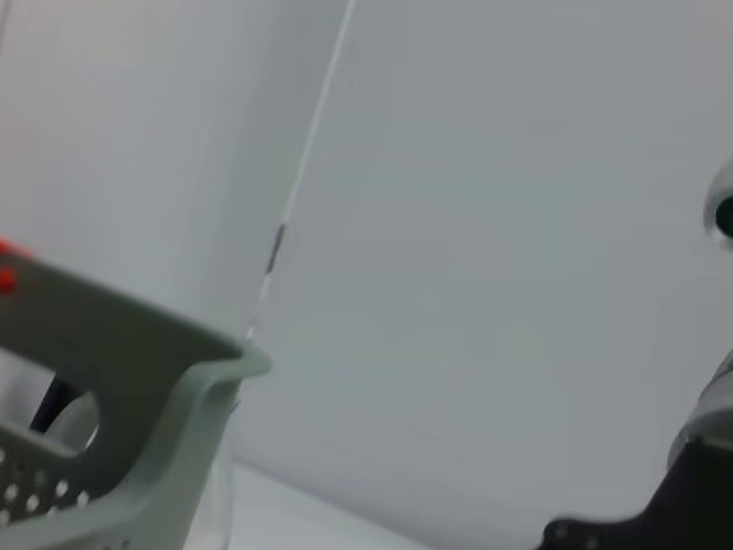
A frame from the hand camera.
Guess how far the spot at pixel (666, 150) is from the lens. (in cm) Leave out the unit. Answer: 84.5
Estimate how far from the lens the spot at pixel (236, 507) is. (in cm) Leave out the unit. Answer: 80.4
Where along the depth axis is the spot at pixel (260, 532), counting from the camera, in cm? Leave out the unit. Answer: 76.8
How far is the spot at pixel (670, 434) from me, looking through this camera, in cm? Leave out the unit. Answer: 83.8
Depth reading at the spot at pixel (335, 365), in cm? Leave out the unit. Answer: 90.5
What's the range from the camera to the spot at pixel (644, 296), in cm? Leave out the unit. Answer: 84.5
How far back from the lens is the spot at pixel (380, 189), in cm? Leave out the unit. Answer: 89.7
